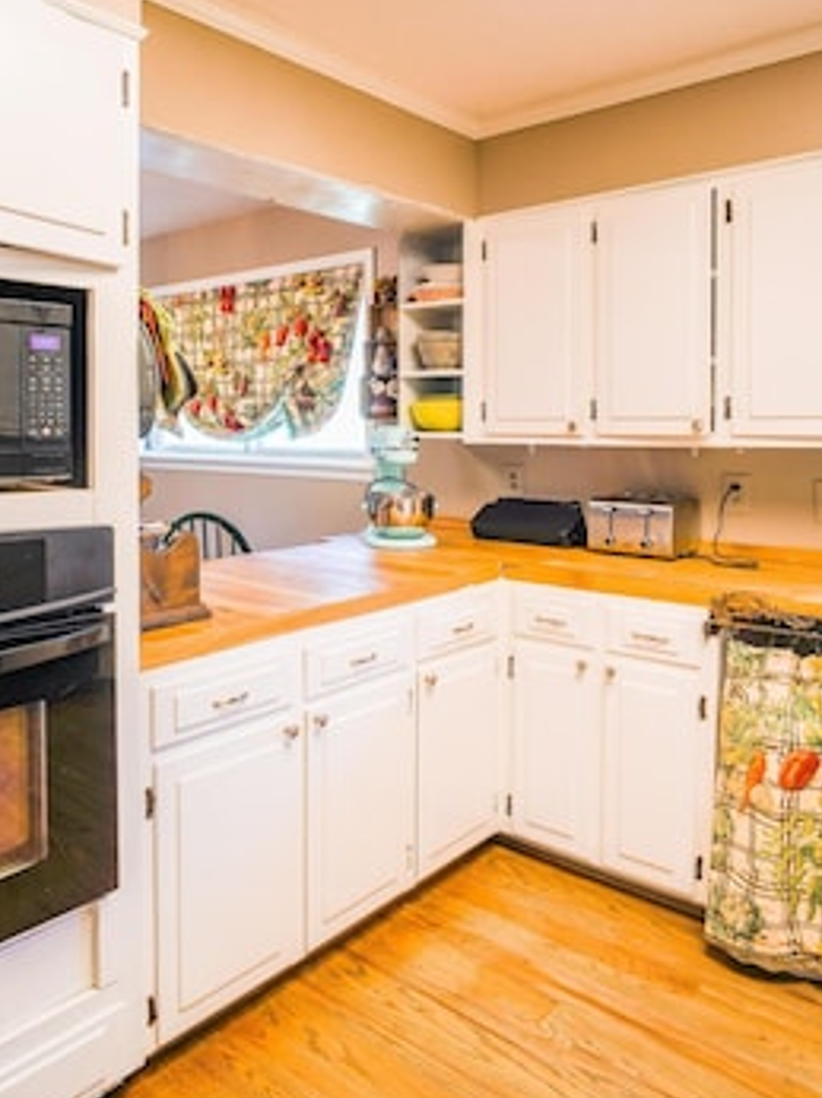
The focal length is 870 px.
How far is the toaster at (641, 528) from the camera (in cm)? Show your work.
Edges: (585, 529), (698, 528)
True size ≈ 37.4 cm
Size in pixels = sqrt((698 - 585)^2 + (529 - 528)^2) = 113 px
Depth = focal length * true size / size in pixels = 870 * 37.4 / 113 = 287.9 cm
